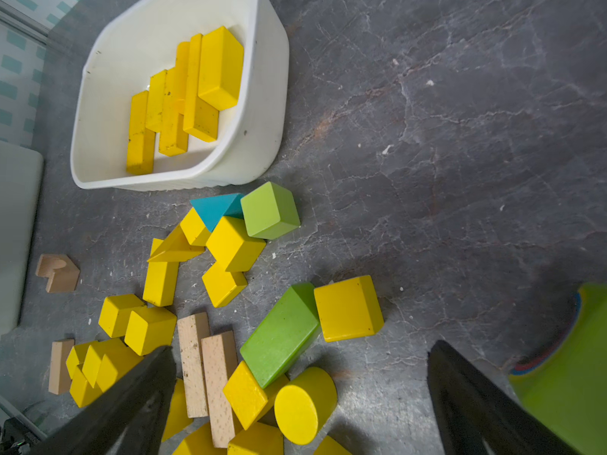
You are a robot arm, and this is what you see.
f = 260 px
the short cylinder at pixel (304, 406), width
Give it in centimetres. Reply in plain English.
Best guess: 3.2 centimeters.
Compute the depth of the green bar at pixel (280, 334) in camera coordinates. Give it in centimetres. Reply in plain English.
Around 16.4 centimeters.
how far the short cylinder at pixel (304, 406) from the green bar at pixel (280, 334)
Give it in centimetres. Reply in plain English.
I get 4.0 centimeters.
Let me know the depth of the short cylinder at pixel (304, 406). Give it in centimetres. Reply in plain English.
Depth: 15.0 centimeters.
